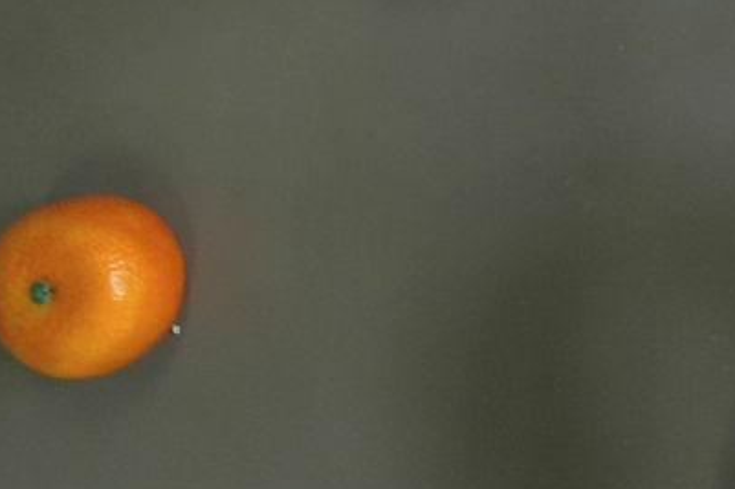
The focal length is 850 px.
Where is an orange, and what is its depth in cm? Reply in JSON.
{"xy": [87, 275], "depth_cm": 32.0}
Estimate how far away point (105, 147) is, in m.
0.376
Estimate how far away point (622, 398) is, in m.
0.339
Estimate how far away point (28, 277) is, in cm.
32.1
